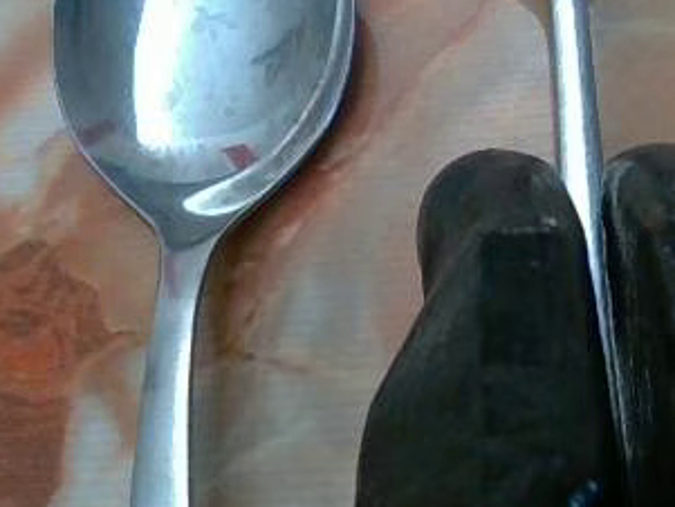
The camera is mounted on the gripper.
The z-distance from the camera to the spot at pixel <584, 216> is 10.9 cm.
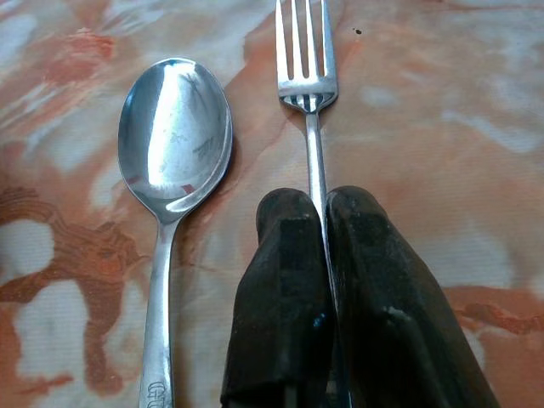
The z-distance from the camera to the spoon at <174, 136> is 11.0 cm.
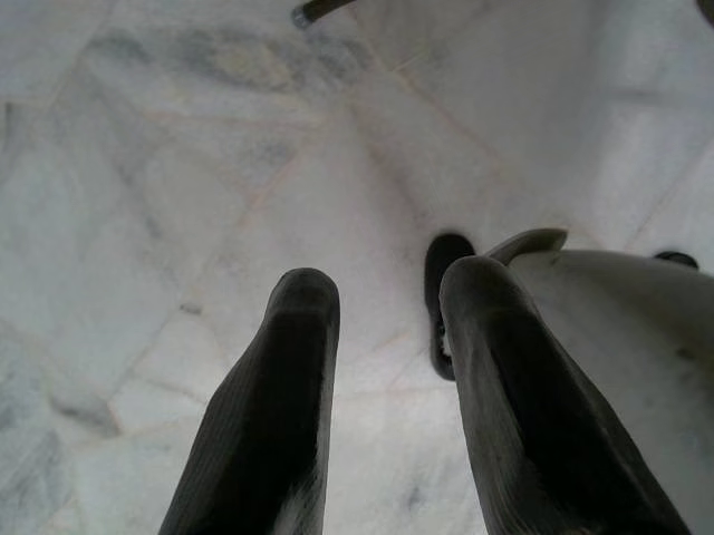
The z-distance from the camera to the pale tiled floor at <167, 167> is 63.4 cm.
